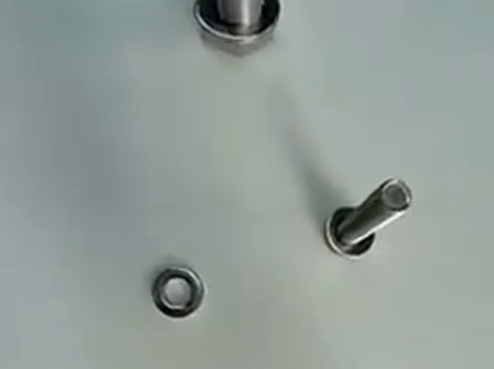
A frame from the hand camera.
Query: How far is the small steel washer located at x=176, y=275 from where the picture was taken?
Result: 16.1 centimetres
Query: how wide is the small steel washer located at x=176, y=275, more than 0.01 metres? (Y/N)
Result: Y
